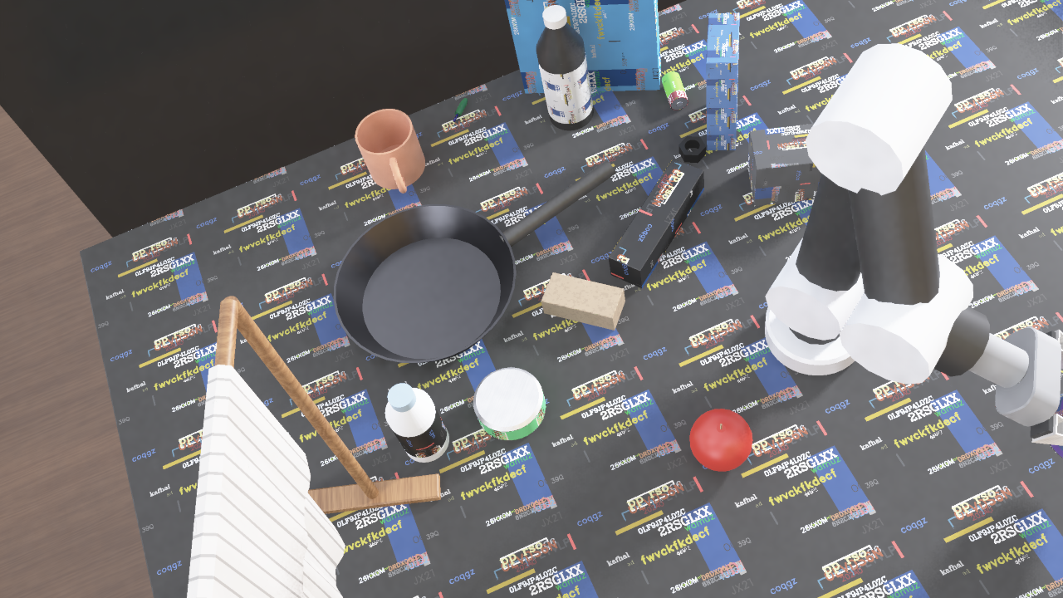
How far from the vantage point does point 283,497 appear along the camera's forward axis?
0.94 m

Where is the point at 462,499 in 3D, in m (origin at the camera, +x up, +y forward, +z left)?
(-0.237, 1.278, 0.081)

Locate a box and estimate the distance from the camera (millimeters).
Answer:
[656,223], 1385 millimeters

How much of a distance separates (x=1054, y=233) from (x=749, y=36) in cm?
50.8

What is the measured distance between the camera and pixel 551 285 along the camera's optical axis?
54.11 inches

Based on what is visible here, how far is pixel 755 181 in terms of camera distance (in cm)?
138.6

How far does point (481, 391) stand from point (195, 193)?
29.84 inches

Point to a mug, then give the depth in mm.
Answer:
(387, 138), 1554 mm

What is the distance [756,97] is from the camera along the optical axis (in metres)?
1.52

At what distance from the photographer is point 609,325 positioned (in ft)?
4.45

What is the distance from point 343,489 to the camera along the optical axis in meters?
1.29

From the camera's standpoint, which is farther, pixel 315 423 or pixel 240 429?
pixel 315 423

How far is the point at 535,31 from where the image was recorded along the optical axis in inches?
58.10

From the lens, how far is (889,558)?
3.843 feet

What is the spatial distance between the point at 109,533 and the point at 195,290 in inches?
36.27

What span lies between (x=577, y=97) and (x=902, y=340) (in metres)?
0.65

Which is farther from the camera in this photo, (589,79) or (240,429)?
(589,79)

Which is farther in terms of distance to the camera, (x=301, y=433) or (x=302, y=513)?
(x=301, y=433)

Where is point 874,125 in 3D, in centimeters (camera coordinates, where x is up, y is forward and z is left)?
(14.4, 90.2, -28.5)
